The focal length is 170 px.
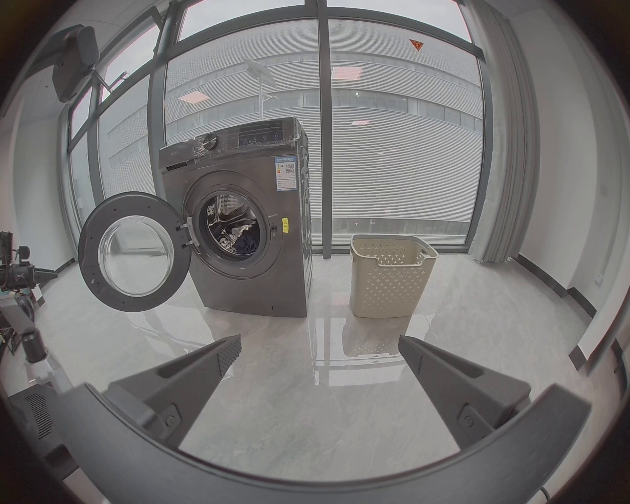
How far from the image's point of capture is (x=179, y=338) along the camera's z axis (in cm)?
64.5

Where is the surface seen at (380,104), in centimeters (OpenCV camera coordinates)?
(45.3, -103.6, 92.3)

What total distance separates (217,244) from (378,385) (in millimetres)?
883

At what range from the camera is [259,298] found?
2.487 ft

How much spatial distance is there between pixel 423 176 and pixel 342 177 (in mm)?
665

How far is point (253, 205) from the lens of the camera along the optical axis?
22.52 inches

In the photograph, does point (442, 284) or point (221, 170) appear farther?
point (442, 284)

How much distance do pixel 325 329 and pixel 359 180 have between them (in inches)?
40.38

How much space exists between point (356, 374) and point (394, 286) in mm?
391

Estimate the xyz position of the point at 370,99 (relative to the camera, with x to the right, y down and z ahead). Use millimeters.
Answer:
(384, -1055, 912)

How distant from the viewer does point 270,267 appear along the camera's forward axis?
0.676m

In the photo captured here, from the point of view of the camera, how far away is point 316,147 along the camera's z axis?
1116mm

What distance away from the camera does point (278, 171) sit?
0.510 meters

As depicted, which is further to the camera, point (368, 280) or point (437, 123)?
point (437, 123)

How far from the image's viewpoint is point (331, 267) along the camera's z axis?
1235 mm

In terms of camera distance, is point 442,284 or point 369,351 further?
point 442,284

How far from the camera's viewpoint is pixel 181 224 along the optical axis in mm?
571
